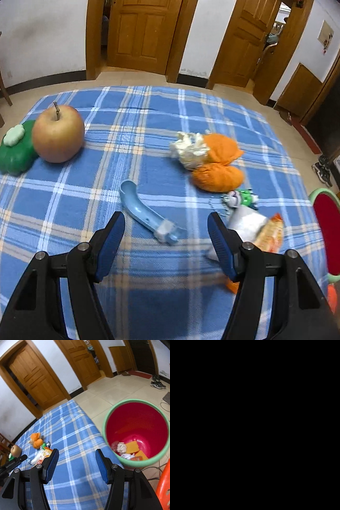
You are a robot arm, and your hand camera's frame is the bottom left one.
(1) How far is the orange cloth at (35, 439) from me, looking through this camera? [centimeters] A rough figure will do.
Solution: 27 cm
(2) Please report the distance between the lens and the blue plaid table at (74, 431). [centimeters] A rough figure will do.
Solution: 27 cm
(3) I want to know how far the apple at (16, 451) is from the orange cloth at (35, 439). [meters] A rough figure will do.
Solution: 0.18 m
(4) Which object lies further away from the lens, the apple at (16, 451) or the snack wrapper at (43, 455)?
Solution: the apple
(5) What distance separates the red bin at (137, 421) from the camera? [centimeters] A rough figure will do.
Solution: 32 cm
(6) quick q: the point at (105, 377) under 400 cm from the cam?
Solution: yes
